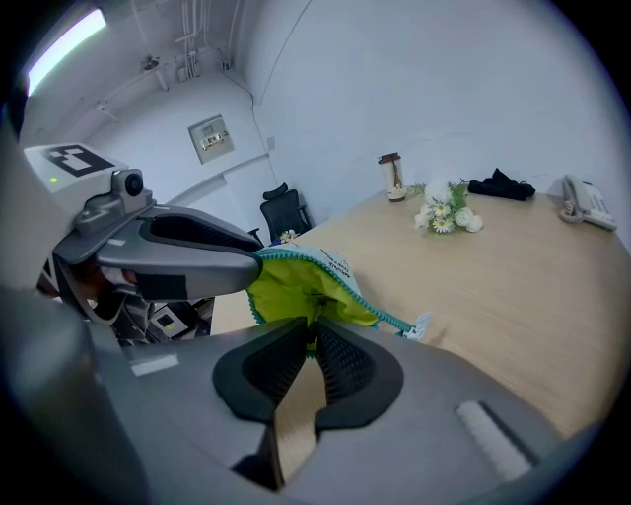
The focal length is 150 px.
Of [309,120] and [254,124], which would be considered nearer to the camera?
[309,120]

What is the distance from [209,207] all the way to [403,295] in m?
2.264

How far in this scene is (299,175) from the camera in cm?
162.0

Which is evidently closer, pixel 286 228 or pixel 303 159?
pixel 303 159

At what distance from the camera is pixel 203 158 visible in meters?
1.504

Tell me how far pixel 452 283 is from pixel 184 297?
1.025 ft

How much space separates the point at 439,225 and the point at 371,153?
728mm

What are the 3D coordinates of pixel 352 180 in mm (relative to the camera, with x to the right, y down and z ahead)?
(271, -497, 1031)

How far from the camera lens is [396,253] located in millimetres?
297

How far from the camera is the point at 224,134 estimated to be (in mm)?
1545

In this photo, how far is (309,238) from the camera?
55.4 cm

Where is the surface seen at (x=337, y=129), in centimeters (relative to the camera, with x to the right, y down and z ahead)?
(15.2, -81.4, 87.1)

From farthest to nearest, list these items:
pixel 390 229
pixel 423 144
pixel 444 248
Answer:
pixel 423 144 > pixel 390 229 > pixel 444 248

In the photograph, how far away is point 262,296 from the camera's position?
10.9 cm

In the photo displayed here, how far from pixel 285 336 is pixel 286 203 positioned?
6.227ft

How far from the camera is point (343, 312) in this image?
11.2 centimetres

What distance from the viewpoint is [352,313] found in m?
0.110
